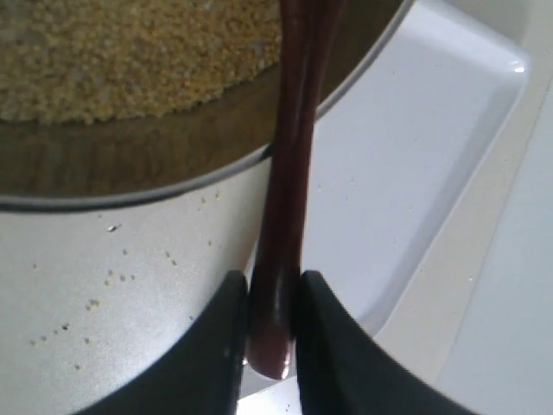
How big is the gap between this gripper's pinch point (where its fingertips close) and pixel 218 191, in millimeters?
77

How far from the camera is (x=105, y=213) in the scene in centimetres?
15.9

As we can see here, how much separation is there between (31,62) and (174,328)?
166mm

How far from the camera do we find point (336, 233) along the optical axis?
0.26 m

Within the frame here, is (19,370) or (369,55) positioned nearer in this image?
(369,55)

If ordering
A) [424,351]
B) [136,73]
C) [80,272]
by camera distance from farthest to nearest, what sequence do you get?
[424,351] → [80,272] → [136,73]

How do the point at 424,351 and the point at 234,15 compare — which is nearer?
the point at 234,15

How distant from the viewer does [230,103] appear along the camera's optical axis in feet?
0.34

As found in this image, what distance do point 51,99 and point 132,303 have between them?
12.7cm

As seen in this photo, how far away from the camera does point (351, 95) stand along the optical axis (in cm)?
20.5

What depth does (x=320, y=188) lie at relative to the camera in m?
0.23

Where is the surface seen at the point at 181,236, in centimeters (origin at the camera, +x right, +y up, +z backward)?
(-4.1, -2.1, -18.7)

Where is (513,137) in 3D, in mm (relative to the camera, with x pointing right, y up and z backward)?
(200, 43, -360)

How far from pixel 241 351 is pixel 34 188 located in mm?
53

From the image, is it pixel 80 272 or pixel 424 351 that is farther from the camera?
pixel 424 351

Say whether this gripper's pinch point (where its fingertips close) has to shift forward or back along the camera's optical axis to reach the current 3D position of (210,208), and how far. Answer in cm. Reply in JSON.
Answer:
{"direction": "forward", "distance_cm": 6.9}

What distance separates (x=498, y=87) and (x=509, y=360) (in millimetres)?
419

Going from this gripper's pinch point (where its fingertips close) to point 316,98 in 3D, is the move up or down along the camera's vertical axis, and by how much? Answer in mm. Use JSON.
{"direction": "up", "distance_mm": 53}

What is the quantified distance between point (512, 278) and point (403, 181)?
0.30 metres

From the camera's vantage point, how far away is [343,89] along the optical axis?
0.10m

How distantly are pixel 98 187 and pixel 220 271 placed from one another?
5.65 inches

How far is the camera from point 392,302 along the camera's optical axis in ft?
1.22

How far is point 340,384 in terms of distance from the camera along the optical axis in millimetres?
67

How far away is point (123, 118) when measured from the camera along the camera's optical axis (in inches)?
3.82

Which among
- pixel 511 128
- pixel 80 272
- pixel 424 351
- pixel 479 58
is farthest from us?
pixel 424 351

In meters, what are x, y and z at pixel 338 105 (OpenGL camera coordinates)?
(0.030, 0.040, -0.203)

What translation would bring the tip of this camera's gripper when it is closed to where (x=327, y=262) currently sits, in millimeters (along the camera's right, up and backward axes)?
(35, -15, -155)
